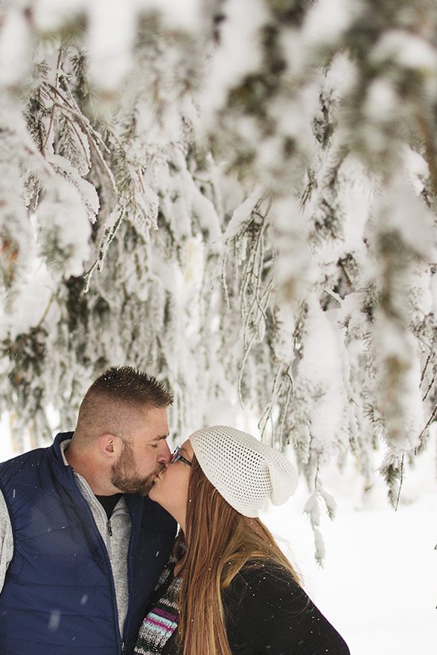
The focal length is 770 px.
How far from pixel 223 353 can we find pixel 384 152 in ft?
11.7

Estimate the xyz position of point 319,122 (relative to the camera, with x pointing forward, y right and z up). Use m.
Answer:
(1.31, 0.17, 0.34)

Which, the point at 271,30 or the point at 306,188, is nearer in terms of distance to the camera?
the point at 271,30

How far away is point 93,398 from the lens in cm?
209

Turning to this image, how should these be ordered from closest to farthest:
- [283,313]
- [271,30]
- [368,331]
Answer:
[271,30]
[368,331]
[283,313]

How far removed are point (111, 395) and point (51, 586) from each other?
521 mm

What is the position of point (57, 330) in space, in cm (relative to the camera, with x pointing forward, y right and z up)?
(369, -78, -1)

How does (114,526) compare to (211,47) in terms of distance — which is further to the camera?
(114,526)

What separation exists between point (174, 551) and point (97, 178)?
1.57 m

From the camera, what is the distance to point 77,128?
4.63 feet

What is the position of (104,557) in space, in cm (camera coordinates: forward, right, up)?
(190, -29, -58)

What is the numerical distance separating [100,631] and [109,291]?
6.69 feet

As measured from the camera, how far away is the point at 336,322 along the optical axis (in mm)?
1455

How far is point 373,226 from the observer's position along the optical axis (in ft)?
2.74

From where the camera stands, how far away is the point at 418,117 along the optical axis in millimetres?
729

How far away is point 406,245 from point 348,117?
13 centimetres

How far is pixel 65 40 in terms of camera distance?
0.82m

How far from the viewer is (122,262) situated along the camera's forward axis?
11.6 ft

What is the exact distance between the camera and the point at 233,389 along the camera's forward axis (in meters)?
4.66

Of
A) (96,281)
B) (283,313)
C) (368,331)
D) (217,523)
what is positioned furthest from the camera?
(96,281)

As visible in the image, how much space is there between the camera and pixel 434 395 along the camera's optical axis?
117 inches

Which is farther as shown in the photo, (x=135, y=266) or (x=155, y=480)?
(x=135, y=266)

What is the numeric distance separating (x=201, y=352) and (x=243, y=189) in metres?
3.31
